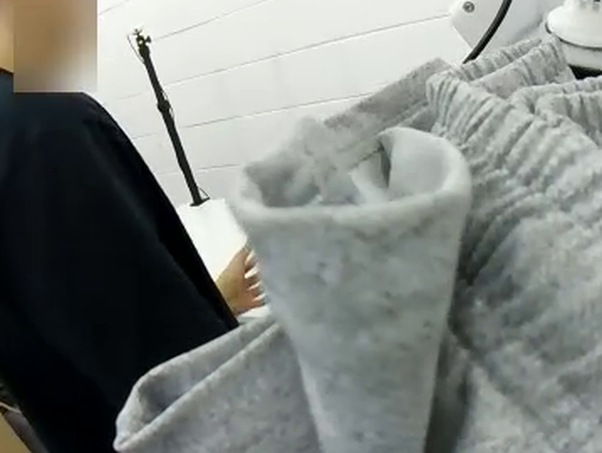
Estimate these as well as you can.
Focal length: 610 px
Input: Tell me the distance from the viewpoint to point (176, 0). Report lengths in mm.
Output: 2155 mm
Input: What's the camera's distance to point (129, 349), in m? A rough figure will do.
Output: 0.42 m
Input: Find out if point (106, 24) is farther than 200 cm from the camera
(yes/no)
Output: Yes
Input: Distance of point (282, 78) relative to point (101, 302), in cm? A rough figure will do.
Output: 175 cm
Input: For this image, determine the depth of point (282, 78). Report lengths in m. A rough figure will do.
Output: 2.07 m
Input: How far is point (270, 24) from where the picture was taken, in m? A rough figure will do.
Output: 1.99 m
